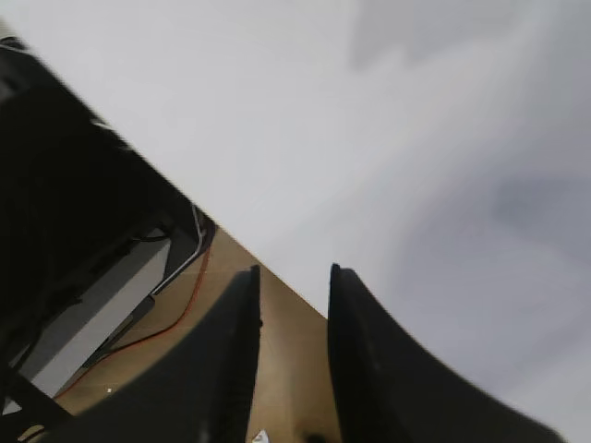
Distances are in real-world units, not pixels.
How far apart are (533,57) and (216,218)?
0.601 feet

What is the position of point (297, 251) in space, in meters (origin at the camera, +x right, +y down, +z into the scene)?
(0.000, 0.026, 0.253)

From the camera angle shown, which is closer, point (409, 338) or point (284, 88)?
point (409, 338)

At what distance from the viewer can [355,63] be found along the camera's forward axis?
22.8 cm

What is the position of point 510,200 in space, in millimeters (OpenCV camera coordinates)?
(118, -2, 253)

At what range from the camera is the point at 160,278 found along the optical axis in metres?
0.91

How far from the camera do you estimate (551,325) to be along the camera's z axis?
0.28m

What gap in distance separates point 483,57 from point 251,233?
151 mm

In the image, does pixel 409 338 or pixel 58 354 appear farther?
pixel 58 354

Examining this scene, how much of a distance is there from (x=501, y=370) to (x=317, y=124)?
19.3 centimetres

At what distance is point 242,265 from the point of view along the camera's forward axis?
3.813ft

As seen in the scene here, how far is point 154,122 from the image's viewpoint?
0.23m

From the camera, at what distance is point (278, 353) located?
1.26 meters

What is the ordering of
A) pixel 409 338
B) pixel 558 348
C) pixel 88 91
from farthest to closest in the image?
1. pixel 558 348
2. pixel 88 91
3. pixel 409 338

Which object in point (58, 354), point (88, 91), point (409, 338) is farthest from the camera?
point (58, 354)

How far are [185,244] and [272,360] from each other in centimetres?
49.8

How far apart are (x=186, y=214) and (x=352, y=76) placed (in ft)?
2.50

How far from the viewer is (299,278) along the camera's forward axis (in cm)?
25.8

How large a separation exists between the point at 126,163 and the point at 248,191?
674 millimetres

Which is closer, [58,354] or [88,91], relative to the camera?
[88,91]

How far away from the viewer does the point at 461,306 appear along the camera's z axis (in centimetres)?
27.0

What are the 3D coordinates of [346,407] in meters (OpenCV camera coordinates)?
(0.011, 0.044, 0.098)

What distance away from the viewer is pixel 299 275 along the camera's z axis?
0.26 metres
